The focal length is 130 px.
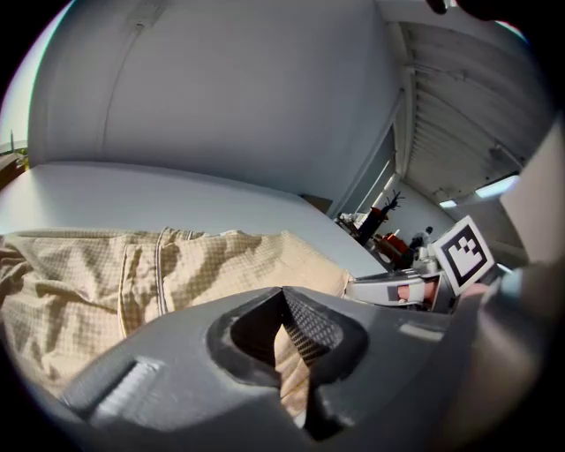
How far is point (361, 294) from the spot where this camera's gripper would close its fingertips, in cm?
11.2

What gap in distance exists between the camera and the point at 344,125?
0.771 m

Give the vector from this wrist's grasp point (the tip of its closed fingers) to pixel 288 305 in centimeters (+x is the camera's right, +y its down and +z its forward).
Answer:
(-0.3, 0.6, -2.2)

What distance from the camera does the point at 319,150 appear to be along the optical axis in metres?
0.801

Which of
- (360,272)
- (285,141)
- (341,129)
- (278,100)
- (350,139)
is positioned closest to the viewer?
(360,272)

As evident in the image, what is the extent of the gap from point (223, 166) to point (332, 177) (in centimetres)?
92.9

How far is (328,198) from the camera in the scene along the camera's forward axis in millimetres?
1321

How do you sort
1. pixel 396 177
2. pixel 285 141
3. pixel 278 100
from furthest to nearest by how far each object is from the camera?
pixel 396 177, pixel 285 141, pixel 278 100

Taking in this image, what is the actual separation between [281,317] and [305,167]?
0.880 metres

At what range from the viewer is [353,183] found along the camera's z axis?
1438 mm

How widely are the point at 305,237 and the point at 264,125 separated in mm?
518

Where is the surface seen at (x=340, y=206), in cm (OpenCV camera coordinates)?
(73.9, -22.5, 158.6)

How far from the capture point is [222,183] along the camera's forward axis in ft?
1.389

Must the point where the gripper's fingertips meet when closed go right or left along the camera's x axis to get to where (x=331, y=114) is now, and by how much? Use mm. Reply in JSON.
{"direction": "right", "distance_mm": 297}

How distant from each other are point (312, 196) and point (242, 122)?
78.2 cm

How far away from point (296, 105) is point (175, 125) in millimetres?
531

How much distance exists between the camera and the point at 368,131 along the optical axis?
98.1 cm

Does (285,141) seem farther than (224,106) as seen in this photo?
Yes

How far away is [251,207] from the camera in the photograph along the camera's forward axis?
1.183 feet

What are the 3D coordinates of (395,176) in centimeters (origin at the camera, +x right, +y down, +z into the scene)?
(381.1, -161.0, 352.6)

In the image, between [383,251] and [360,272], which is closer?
[360,272]

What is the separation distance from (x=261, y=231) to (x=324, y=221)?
13.24 inches

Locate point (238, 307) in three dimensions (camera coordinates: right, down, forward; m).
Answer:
(-0.023, 0.046, 0.064)

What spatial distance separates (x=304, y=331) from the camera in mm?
71

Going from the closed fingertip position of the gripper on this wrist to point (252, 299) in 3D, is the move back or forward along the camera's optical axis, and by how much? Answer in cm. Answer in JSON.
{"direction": "back", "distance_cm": 3.5}

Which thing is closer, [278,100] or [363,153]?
[278,100]

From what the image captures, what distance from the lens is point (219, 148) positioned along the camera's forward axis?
0.465 m
